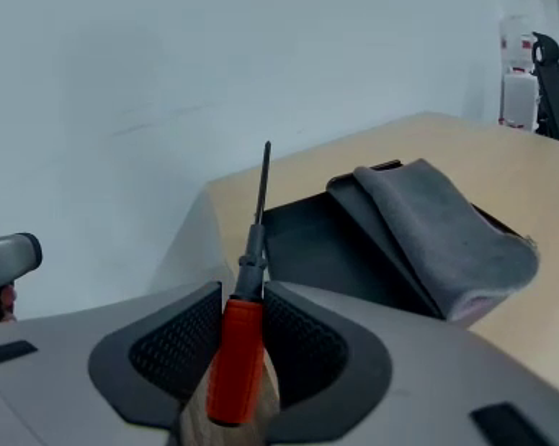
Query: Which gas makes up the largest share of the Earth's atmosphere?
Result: Nitrogen makes up the largest share of the Earth's atmosphere.
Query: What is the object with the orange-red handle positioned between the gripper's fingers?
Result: It is a screwdriver.
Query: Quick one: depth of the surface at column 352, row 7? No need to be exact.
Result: 49 cm
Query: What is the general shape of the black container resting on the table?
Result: Roughly rectangular
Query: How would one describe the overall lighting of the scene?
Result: Fairly bright and even
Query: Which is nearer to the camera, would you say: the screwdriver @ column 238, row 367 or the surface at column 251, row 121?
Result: The screwdriver @ column 238, row 367
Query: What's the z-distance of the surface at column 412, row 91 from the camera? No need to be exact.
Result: 75 cm
